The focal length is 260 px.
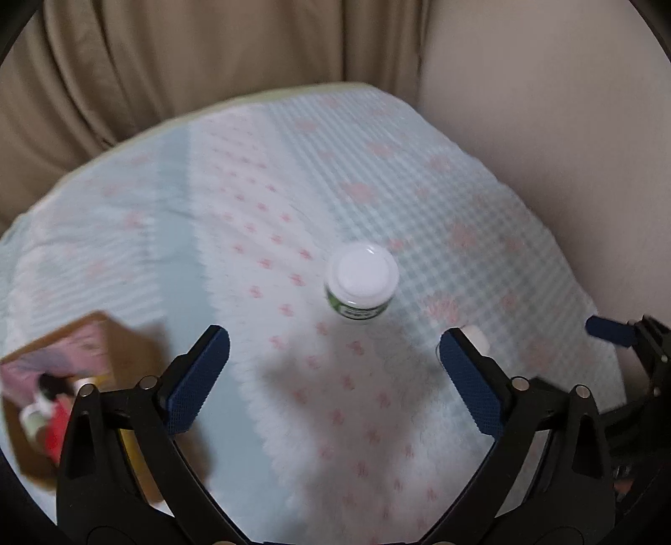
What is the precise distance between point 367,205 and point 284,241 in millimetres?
126

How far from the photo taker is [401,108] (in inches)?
20.24

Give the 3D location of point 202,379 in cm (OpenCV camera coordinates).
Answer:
(-4.9, 4.3, 7.9)

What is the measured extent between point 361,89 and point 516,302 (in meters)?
0.586

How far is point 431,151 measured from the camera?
0.429 meters

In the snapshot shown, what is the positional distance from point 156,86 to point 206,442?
71.0 centimetres

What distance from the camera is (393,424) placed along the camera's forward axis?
209 mm

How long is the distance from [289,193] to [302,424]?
0.964ft

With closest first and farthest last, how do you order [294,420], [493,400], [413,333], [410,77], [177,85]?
[493,400]
[294,420]
[413,333]
[177,85]
[410,77]

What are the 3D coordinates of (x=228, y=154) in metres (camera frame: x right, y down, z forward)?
(-0.186, -0.190, 0.402)

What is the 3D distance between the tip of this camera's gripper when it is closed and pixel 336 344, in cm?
13.1

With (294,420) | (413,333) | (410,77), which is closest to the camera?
(294,420)

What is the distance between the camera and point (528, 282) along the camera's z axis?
11.35 inches

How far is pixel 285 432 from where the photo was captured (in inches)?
7.91

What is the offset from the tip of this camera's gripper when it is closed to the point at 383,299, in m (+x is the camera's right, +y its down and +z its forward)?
(0.038, -0.006, 0.064)

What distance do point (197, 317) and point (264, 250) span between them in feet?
0.374

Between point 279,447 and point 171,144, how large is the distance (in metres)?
0.554

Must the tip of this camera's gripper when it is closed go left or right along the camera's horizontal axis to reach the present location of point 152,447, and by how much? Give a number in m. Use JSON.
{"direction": "left", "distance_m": 0.045}

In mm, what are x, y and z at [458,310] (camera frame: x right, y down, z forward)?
(144, 56, 273)

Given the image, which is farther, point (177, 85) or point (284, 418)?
point (177, 85)

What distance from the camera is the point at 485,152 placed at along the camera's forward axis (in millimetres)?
512

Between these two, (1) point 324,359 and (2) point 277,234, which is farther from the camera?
(2) point 277,234

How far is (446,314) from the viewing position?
0.271m

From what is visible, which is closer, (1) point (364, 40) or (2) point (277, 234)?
(2) point (277, 234)

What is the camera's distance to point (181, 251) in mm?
300

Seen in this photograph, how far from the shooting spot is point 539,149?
1.190 feet

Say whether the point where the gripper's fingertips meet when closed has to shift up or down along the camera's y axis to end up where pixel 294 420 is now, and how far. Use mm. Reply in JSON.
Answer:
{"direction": "down", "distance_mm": 114}
